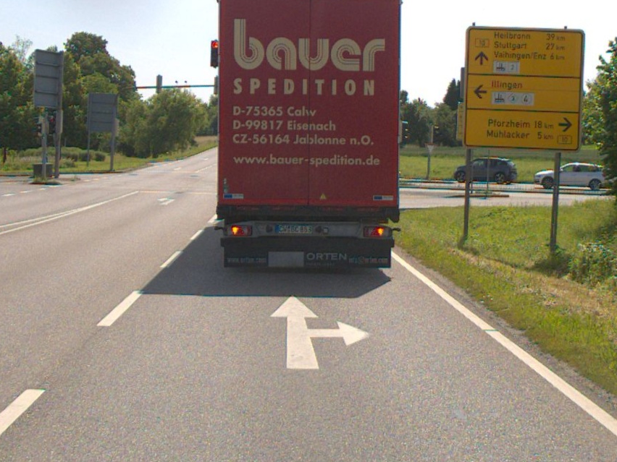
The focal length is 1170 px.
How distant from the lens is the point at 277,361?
918cm

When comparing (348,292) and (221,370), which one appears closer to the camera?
(221,370)

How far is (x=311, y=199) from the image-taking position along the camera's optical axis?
16.1m

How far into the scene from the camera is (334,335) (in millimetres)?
10591

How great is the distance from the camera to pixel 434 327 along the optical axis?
1128cm

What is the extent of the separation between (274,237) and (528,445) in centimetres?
1207

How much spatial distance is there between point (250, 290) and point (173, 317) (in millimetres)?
2818

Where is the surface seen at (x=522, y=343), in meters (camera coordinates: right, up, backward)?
(1.87, -0.93, -10.31)

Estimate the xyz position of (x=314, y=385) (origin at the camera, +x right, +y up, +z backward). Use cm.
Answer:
(4, -102, -821)

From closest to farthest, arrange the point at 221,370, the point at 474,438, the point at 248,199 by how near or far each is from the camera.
1. the point at 474,438
2. the point at 221,370
3. the point at 248,199

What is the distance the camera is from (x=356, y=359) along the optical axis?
30.4 ft

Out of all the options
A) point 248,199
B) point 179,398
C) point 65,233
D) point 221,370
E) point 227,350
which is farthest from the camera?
point 65,233

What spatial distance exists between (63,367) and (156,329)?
2299 mm

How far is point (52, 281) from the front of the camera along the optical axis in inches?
579

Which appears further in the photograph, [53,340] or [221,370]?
[53,340]

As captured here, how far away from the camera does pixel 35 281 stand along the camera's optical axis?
14.6 m

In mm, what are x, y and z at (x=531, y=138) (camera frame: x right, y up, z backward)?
(4792, 1899, -25009)

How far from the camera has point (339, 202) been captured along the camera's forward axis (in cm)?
1610

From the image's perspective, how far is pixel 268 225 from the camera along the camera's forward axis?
1620 centimetres

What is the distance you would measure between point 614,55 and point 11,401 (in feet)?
75.7

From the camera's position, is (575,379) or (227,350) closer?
(575,379)

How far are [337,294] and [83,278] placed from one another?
3.42m

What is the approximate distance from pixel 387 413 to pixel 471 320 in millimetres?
4657
